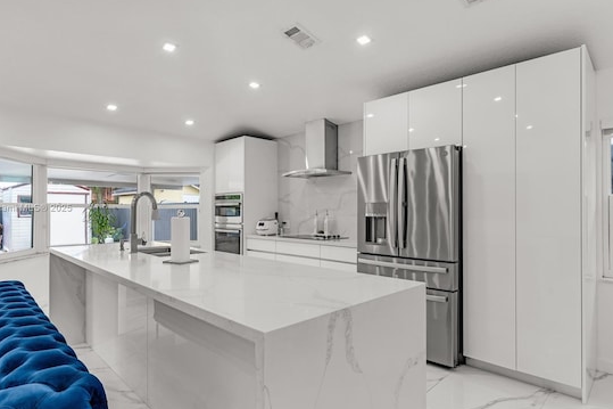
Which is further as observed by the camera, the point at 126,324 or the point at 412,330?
the point at 126,324

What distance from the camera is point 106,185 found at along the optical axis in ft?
16.8

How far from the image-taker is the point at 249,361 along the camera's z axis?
1176 millimetres

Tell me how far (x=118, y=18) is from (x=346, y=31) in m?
1.47

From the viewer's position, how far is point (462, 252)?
2.95 m

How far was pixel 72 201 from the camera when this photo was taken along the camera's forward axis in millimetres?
4738

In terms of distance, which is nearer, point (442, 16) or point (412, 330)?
point (412, 330)

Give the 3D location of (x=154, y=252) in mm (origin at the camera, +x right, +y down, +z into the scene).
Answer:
(-1112, 348, 2624)

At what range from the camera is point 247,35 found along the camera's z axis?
2551 mm

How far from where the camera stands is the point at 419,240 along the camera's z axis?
9.85 ft

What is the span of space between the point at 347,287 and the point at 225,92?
2.78m

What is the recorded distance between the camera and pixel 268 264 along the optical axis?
211 cm

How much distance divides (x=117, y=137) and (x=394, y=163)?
11.1 feet

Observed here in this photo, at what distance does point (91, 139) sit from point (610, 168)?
5.12 meters

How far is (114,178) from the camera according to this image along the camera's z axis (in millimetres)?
5191

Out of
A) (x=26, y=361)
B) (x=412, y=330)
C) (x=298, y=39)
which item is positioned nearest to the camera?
(x=26, y=361)

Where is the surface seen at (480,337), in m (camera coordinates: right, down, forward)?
(1.32, 1.01, 2.84)

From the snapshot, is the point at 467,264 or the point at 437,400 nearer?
the point at 437,400

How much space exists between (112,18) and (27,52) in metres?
0.94

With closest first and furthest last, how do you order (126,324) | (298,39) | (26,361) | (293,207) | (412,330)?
(26,361) < (412,330) < (126,324) < (298,39) < (293,207)

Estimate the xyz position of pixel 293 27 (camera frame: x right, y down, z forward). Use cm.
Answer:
(-9, -117, 246)

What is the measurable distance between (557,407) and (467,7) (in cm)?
252

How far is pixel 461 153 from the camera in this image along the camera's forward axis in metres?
2.96
